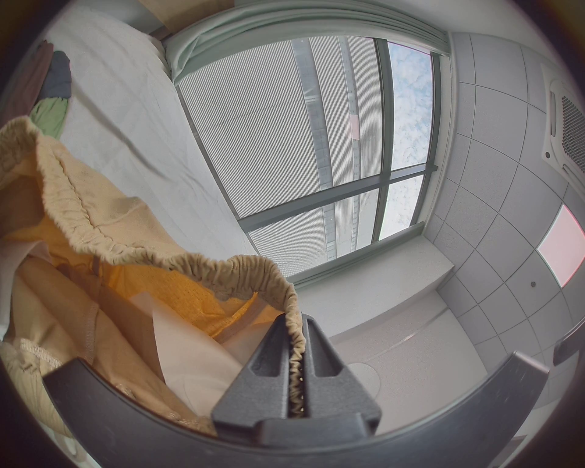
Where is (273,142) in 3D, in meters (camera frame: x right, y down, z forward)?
(-0.139, -0.703, 1.103)

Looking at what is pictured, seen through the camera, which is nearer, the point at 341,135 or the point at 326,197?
the point at 341,135

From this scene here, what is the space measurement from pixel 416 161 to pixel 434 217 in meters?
0.942

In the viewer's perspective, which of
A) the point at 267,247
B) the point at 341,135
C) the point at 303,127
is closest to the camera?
the point at 303,127

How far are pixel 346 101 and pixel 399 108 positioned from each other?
0.686 metres

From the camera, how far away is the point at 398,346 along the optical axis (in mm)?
1782

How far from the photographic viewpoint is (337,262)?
2030mm

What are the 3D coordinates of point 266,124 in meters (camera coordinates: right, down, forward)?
(-0.184, -0.794, 0.995)

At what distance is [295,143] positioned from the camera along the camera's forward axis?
1.152m

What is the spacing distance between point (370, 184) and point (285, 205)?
0.922m

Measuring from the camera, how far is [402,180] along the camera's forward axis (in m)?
1.685

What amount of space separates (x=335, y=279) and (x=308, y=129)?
177.8 centimetres

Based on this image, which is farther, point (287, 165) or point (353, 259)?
point (353, 259)

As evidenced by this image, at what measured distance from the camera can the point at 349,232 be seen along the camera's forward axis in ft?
6.379

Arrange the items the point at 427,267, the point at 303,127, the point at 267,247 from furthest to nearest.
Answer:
the point at 427,267, the point at 267,247, the point at 303,127

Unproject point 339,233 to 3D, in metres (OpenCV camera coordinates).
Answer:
(0.578, -0.009, 1.888)

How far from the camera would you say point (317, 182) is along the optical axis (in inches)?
57.68

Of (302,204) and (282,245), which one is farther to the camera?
(282,245)

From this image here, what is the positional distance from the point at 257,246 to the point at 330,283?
1082 mm

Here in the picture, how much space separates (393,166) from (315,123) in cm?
111.5

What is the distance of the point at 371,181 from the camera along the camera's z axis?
5.034ft

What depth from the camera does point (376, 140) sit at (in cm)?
132.2

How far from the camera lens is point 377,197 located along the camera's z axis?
1725 mm
